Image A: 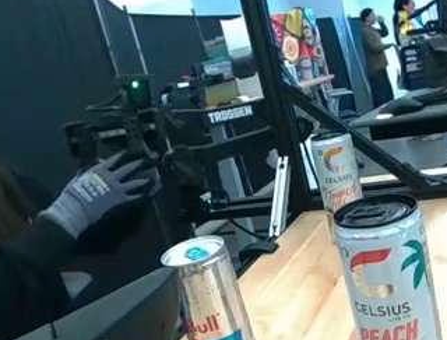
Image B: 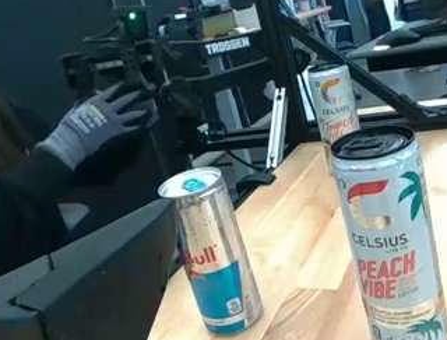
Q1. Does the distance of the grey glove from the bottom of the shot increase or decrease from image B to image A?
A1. Decrease.

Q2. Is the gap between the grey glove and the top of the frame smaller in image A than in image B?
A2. No.

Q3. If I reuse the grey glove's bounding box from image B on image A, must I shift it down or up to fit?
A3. Down.

